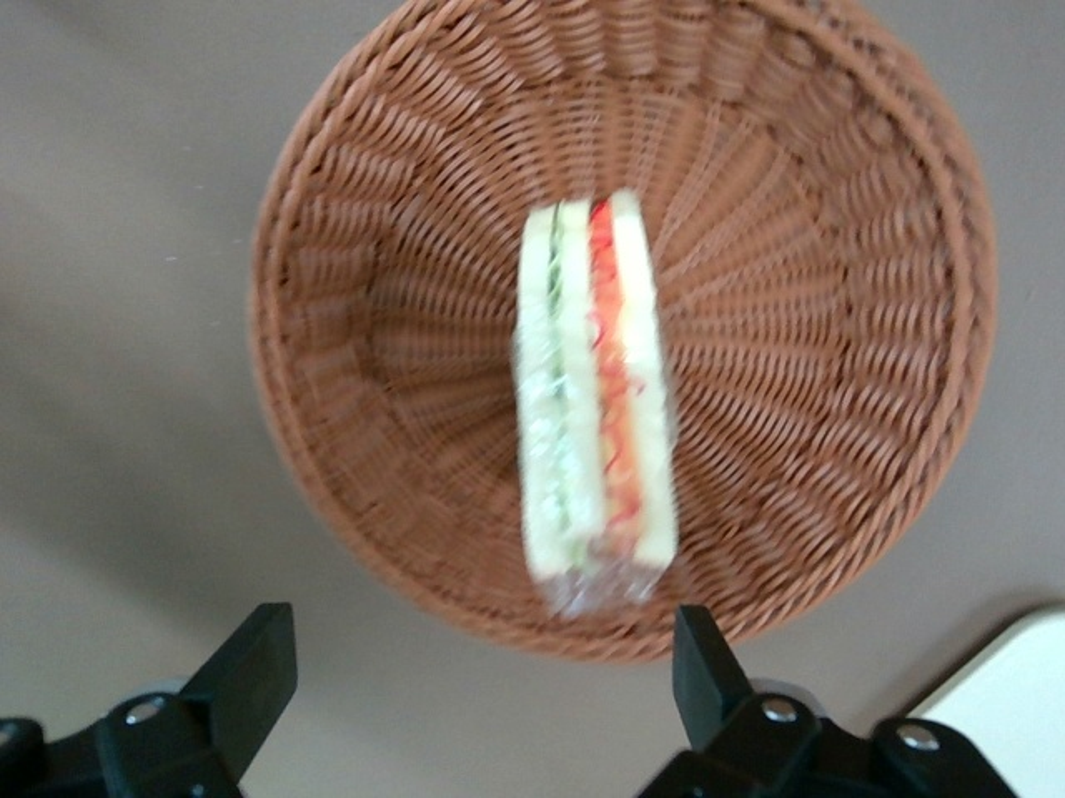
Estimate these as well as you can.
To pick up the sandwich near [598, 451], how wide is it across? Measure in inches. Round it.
The sandwich near [598, 451]: about 2 in.
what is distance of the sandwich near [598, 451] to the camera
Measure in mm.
I'd say 215 mm.
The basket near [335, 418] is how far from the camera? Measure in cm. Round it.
About 30 cm from the camera.
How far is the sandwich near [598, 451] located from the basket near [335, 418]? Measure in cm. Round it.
Straight line: 14 cm.
